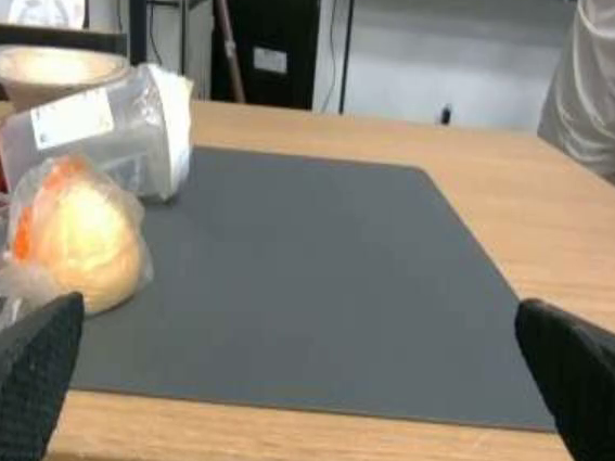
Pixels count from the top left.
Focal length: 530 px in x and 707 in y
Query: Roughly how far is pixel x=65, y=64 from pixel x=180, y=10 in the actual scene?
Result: 128.2 cm
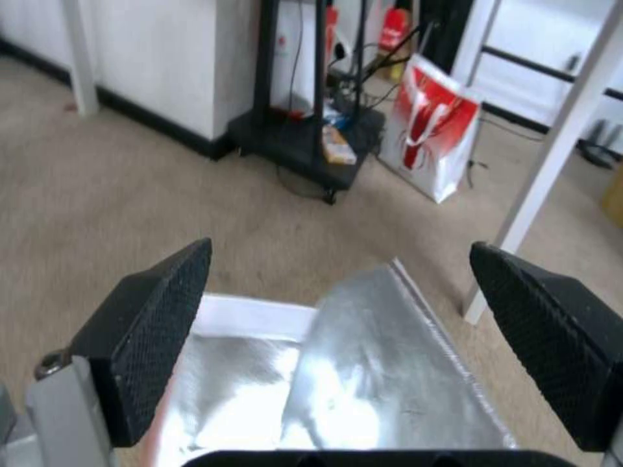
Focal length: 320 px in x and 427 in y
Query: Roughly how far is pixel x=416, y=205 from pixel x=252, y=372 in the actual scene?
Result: 93.1 cm
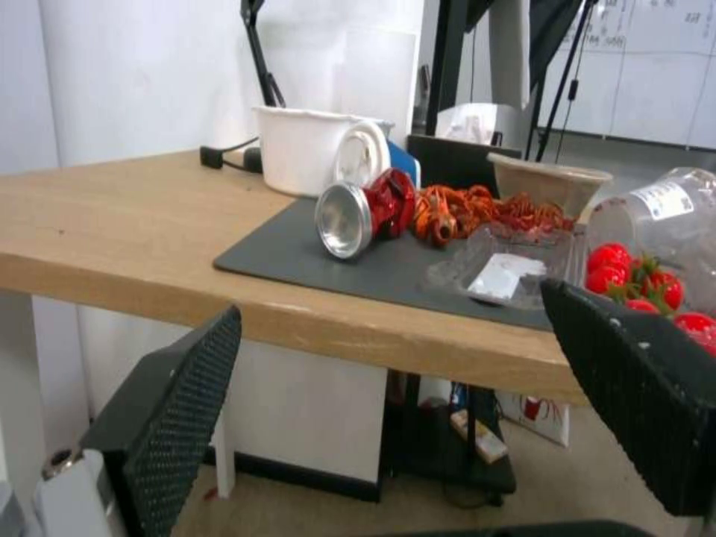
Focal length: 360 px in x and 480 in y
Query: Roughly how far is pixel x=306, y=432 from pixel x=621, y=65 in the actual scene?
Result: 249.5 cm
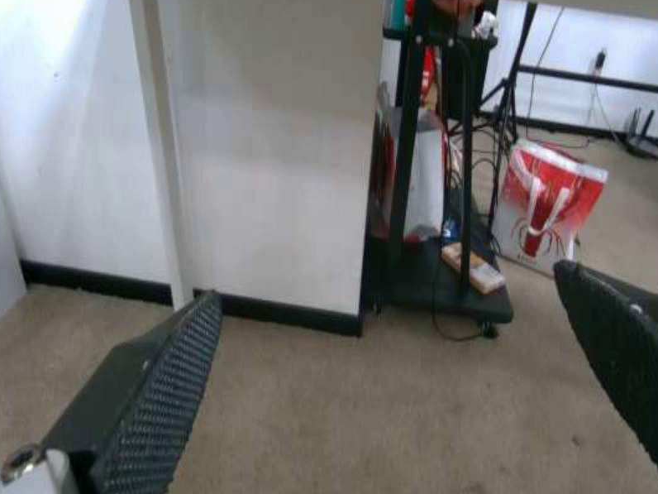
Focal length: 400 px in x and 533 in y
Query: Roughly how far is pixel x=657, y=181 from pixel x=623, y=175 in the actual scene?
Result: 19.0 cm
